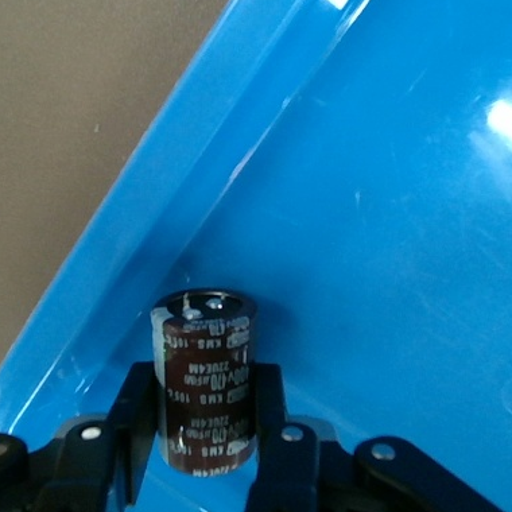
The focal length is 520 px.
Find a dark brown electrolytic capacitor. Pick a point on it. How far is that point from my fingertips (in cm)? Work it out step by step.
Where the fingertips would meet: pixel (204, 412), depth ≈ 16.4 cm
Dark brown electrolytic capacitor: pixel (202, 383), depth ≈ 13.7 cm
Ahead = object depth − fingertip depth = 13.7 − 16.4 = -2.7 cm
Right of the fingertips ≈ 0.1 cm
Down from the fingertips ≈ -1.8 cm
Distance = √(ahead² + right² + down²) = √((-2.7)² + 0.1² + (-1.8)²) = 3.2 cm
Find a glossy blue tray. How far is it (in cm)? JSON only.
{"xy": [449, 224], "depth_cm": 14.7}
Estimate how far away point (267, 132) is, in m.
0.15
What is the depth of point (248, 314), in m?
0.14
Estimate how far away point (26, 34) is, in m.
0.16
